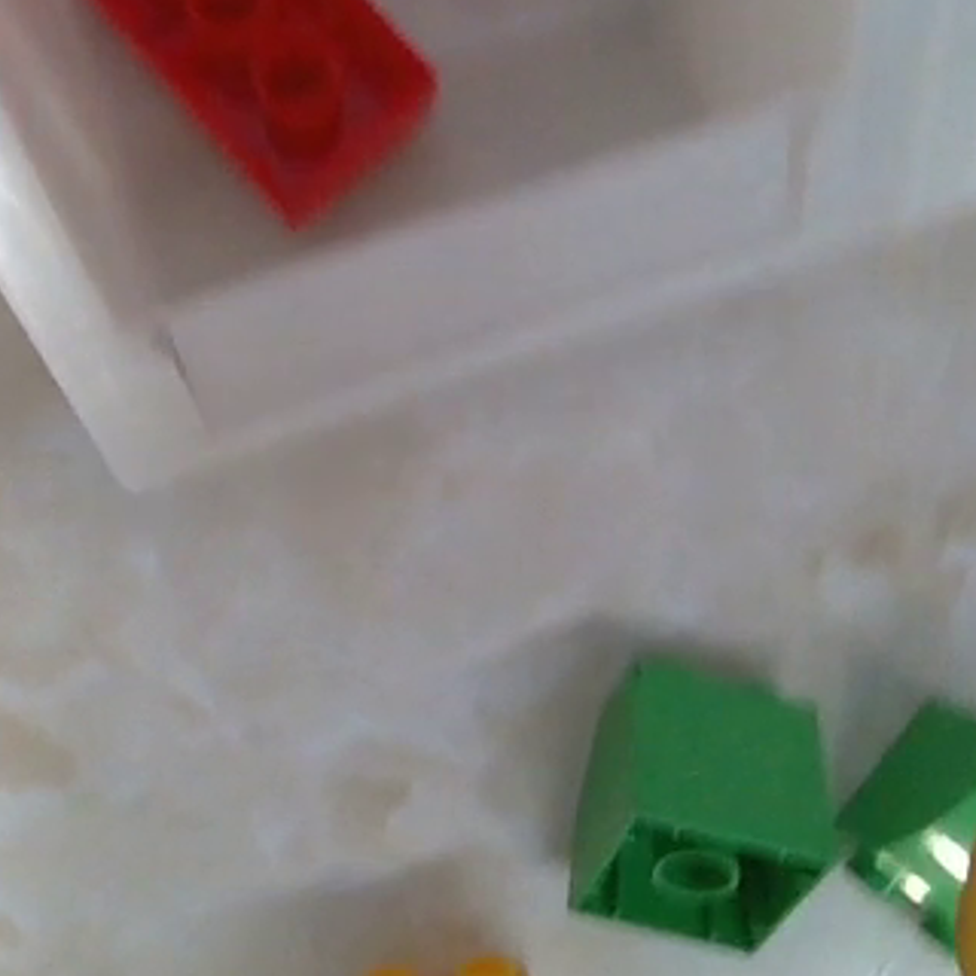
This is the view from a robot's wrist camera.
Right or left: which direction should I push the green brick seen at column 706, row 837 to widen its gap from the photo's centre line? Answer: right
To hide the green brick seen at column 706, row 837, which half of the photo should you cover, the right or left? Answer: right
